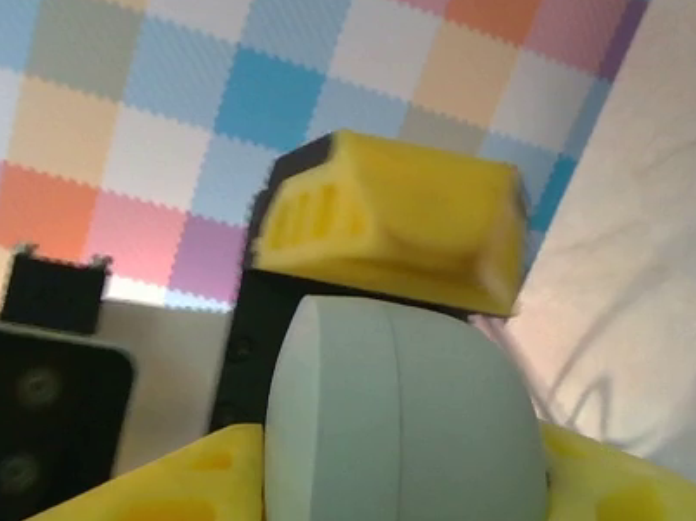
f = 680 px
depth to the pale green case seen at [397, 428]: 61 millimetres.
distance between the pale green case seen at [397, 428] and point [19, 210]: 682 millimetres.
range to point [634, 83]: 583 millimetres.
